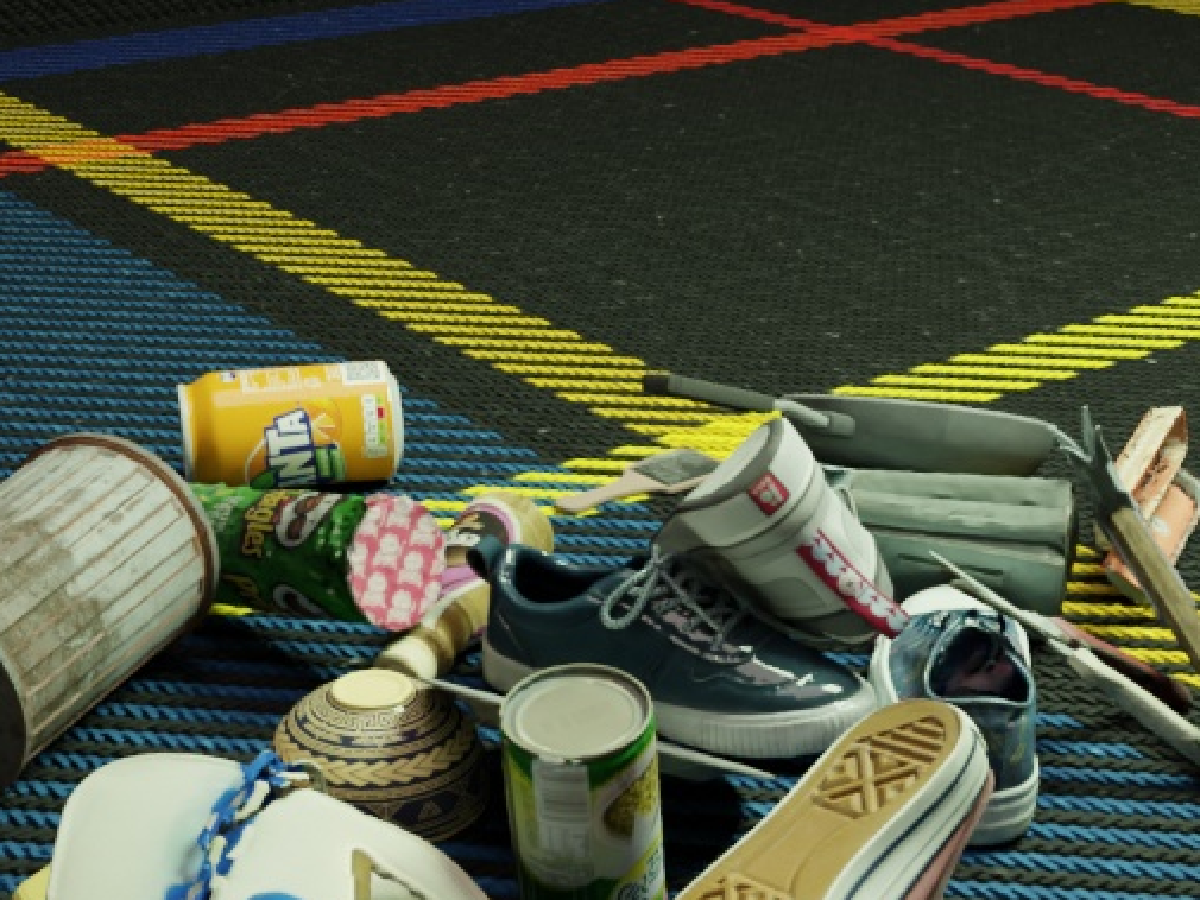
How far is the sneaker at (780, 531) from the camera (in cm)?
121.9
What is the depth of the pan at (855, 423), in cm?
134.0
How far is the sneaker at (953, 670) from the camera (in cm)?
113.3
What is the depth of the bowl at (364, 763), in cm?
108.1
